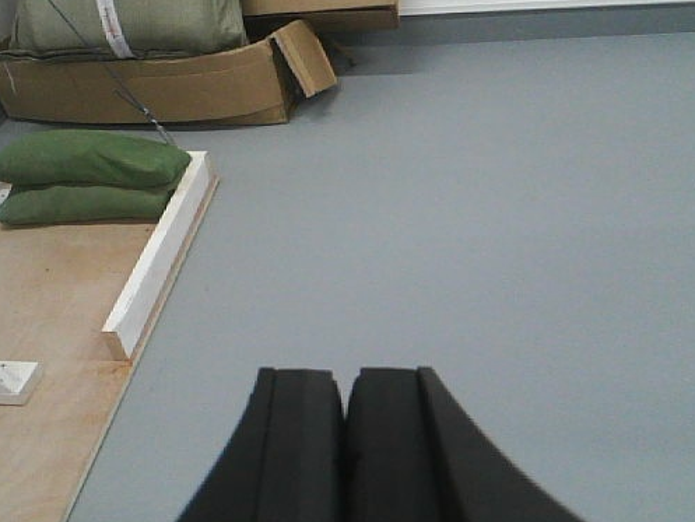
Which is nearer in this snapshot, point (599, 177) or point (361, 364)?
point (361, 364)

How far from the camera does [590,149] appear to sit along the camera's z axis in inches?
72.16

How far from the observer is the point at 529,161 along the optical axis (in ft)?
5.94

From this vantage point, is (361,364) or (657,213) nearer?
(361,364)

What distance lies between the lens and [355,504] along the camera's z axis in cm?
10.5

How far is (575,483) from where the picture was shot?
109.1 cm

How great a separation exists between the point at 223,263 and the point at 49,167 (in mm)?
490

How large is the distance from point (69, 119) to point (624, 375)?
1.76 meters

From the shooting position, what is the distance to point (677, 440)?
113.3 cm

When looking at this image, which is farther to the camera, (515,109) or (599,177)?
(515,109)

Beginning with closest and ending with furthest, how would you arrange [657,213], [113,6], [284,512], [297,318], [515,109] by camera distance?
[284,512], [297,318], [657,213], [113,6], [515,109]

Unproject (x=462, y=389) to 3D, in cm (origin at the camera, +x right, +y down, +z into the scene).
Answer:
(19.9, 22.4, 121.9)

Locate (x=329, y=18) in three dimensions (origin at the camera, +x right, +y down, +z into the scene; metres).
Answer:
(-0.057, -0.752, 2.132)

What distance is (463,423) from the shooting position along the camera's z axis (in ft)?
0.40

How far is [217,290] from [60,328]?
1.064 feet

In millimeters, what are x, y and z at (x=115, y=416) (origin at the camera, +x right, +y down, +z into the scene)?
(-419, 280, 1267)

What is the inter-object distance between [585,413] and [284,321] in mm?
593

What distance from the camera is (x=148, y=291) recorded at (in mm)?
1440

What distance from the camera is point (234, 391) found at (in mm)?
1289

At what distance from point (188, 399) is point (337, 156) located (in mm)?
876

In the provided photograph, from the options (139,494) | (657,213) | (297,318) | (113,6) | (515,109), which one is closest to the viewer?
(139,494)

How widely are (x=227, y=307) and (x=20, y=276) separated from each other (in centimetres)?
50.7

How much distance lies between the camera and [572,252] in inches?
59.64
